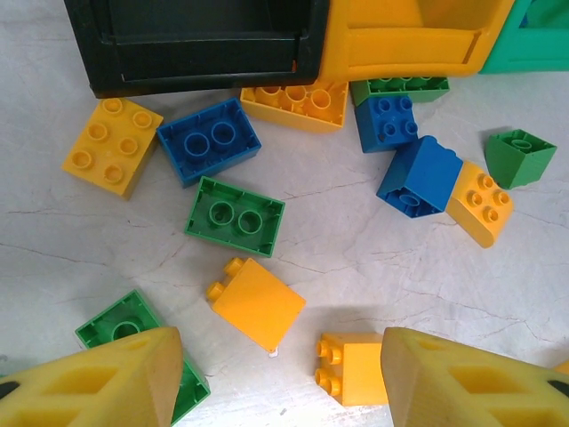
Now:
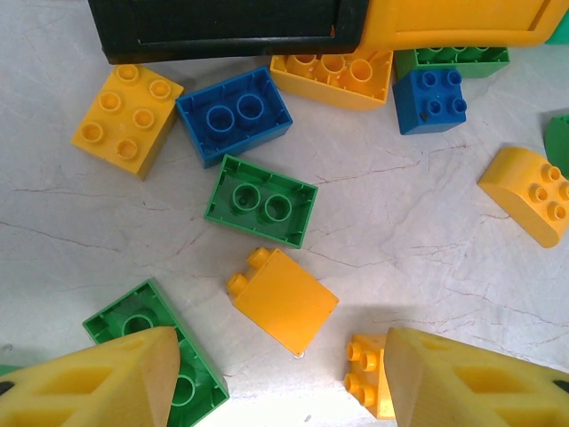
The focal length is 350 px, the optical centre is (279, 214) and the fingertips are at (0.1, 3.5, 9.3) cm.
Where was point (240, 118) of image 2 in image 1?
[215, 143]
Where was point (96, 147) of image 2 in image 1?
[85, 172]
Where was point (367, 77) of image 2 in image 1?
[326, 105]
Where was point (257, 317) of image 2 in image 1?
[234, 320]
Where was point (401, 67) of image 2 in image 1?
[358, 95]
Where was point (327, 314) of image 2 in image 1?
[296, 315]
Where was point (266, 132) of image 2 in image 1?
[238, 155]
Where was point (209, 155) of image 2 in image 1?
[187, 176]
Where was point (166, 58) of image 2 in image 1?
[148, 92]
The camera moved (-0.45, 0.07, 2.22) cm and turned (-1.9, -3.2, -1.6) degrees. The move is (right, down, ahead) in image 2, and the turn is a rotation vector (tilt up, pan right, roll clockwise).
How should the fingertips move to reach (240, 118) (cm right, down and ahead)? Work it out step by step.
In image 1: (215, 143)
Lens distortion: small
Without the rotation = (215, 143) rotated by (1.9, 3.2, 1.6) degrees = (237, 130)
Parallax in y = 130 - 118 = 12 px
Pixels from centre = 130 - 214 = -84 px
Depth = (focal length * move down - pixels from centre * move ahead) / parallax = (350 * 0.07 - (-84) * 2.22) / 12 = (24.5 - (-186.48)) / 12 = 210.98 / 12 = 17.6 cm
Right of the camera = (x - centre x) * depth / focal length = (240 - 279) * 17.6 / 350 = -2.0 cm
Down from the camera = (y - centre y) * depth / focal length = (118 - 214) * 17.6 / 350 = -4.8 cm
Offset = (right, down, depth) - fingertips = (-2.0, -4.8, 17.6) - (0.1, 3.5, 9.3) = (-2.1, -8.3, 8.3) cm
Would closing now pinch that exact spot? no
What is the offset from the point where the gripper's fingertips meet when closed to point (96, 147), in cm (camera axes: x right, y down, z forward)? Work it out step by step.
In image 1: (85, 172)
Lens distortion: small
Without the rotation = (85, 172) rotated by (1.9, 3.2, 1.6) degrees = (110, 157)
Parallax in x = 110 - 96 = 14 px
Pixels from centre = 110 - 279 = -169 px
Depth = (focal length * move right - pixels from centre * move ahead) / parallax = (350 * (-0.45) - (-169) * 2.22) / 14 = (-157.5 - (-375.18)) / 14 = 217.68 / 14 = 15.5 cm
Right of the camera = (x - centre x) * depth / focal length = (96 - 279) * 15.5 / 350 = -8.1 cm
Down from the camera = (y - centre y) * depth / focal length = (147 - 214) * 15.5 / 350 = -3.0 cm
Offset = (right, down, depth) - fingertips = (-8.1, -3.0, 15.5) - (0.1, 3.5, 9.3) = (-8.2, -6.5, 6.2) cm
Would closing now pinch that exact spot? no
